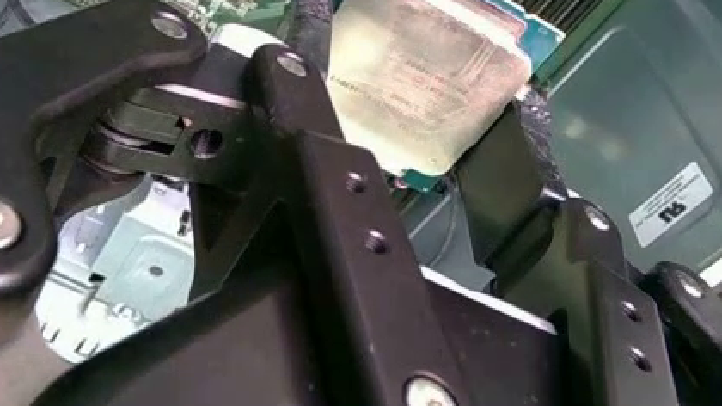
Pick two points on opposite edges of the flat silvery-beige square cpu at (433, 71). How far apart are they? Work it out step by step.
True span ≈ 4.3 cm
Edges: (334, 0), (496, 117)
Apparent span = √((496 − 334)² + (117 − 0)²) = 200 px
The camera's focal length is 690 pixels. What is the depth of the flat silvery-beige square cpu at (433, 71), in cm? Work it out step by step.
Distance = focal length × true span ÷ apparent span = 690 × 4.3 ÷ 200 = 14.8 cm
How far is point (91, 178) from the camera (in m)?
0.099
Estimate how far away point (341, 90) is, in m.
0.147
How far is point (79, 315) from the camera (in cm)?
30.9
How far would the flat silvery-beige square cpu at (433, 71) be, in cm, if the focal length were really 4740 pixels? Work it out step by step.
Distance = focal length × true span ÷ apparent span = 4740 × 4.3 ÷ 200 = 101.9 cm
